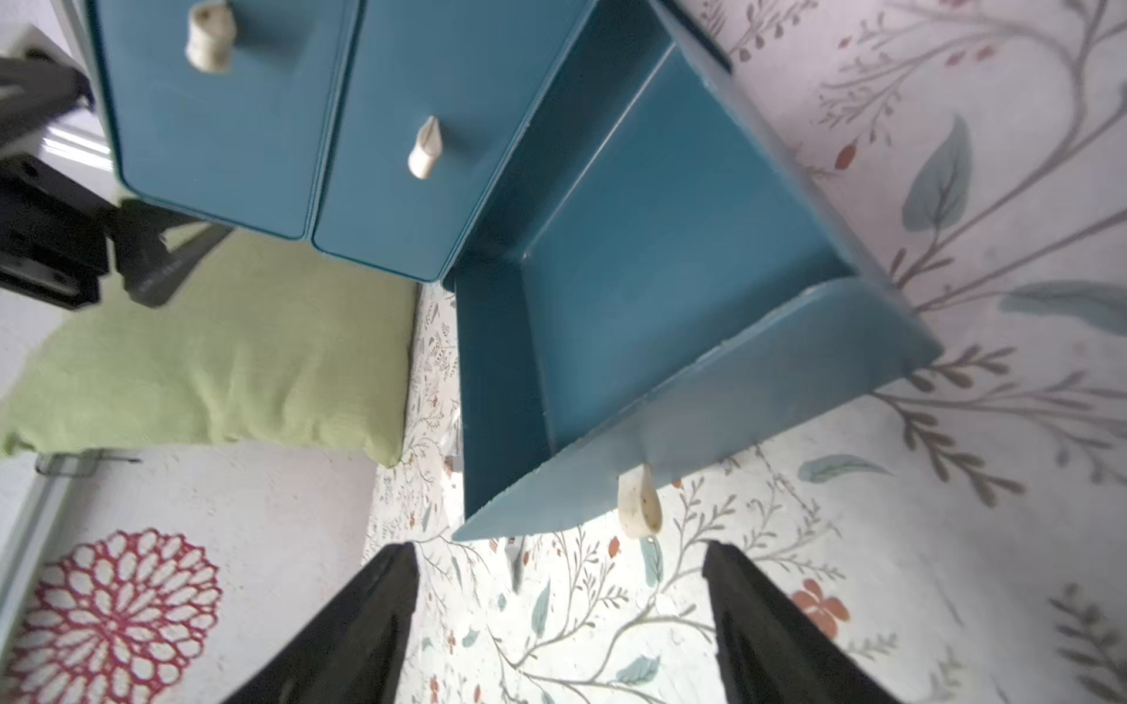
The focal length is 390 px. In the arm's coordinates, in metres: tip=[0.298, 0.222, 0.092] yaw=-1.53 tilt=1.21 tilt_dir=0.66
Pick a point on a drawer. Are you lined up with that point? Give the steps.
Drawer: pixel (459, 62)
Where the gripper would land, going straight down: (761, 558)
Offset right in the image ≈ -0.021 m
Offset up in the image ≈ 0.170 m
Image right, in the arm's axes = (cos(yaw), sin(yaw)) = (cos(-1.53), sin(-1.53)) = (0.041, -0.999)
Image up, in the arm's axes = (-sin(yaw), cos(yaw)) = (0.999, 0.041)
Move = offset right * image right + offset up * image up = -0.021 * (0.041, -0.999) + 0.170 * (0.999, 0.041) = (0.169, 0.028) m
Goal = tip + move = (0.298, 0.222) + (0.169, 0.028) = (0.467, 0.250) m
Distance to move = sqrt(0.169^2 + 0.028^2) = 0.171 m
Lined up (within 0.02 m)? 0.171 >= 0.02, so no
